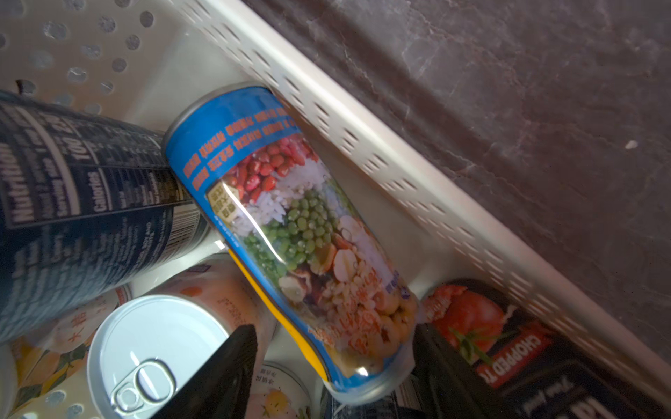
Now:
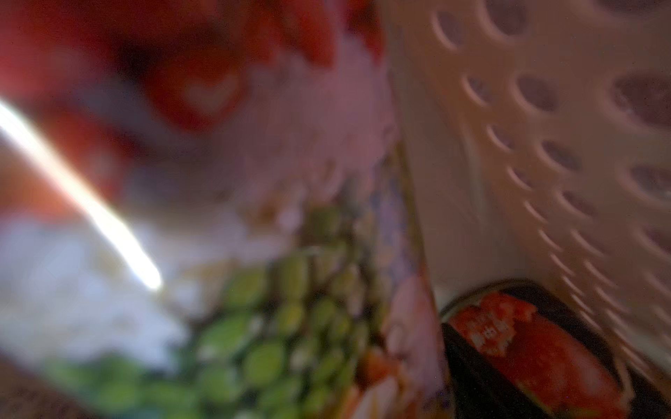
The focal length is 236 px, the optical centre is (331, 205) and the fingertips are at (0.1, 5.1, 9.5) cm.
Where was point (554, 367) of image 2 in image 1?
[469, 313]
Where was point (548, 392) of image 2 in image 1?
[464, 326]
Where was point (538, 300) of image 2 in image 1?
[471, 284]
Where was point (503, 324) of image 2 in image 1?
[445, 300]
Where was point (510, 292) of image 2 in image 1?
[454, 283]
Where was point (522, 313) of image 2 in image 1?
[457, 291]
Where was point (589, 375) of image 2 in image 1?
[488, 311]
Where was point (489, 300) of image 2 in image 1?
[439, 289]
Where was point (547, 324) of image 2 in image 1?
[471, 293]
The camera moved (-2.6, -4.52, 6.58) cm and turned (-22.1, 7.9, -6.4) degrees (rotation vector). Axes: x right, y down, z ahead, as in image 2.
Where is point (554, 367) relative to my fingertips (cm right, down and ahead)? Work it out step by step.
In image 1: (469, 313)
Lens distortion: small
Corrected for the turn = (469, 313) rotated by (22.1, -7.9, 6.4) degrees = (412, 223)
Shift in y = 223 − 367 = -144 px
Pixels from centre = 223 − 205 = 18 px
Depth = (focal length × move down − pixels from centre × move ahead) ÷ shift = (236 × (-4.52) − 18 × 6.58) ÷ (-144) = (-1066.72 − 118.44) ÷ (-144) = -1185.16 ÷ (-144) = 8.2 cm
Right of the camera ≈ 7.8 cm
Down from the camera ≈ 5.3 cm
From the fingertips = (right, down, depth) − fingertips = (7.8, 5.3, 8.2) − (0.1, 5.1, 9.5) = (7.7, 0.2, -1.3) cm
If I closed now, would that point be between the fingertips? no
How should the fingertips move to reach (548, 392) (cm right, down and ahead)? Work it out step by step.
In image 1: (464, 326)
Lens distortion: small
Corrected for the turn = (464, 326) rotated by (22.1, -7.9, 6.4) degrees = (405, 232)
Shift in y = 232 − 392 = -160 px
Pixels from centre = 232 − 205 = 27 px
Depth = (focal length × move down − pixels from centre × move ahead) ÷ shift = (236 × (-4.52) − 27 × 6.58) ÷ (-160) = (-1066.72 − 177.66) ÷ (-160) = -1244.38 ÷ (-160) = 7.8 cm
Right of the camera ≈ 7.2 cm
Down from the camera ≈ 5.8 cm
From the fingertips = (right, down, depth) − fingertips = (7.2, 5.8, 7.8) − (0.1, 5.1, 9.5) = (7.1, 0.7, -1.7) cm
If I closed now, would that point be between the fingertips? no
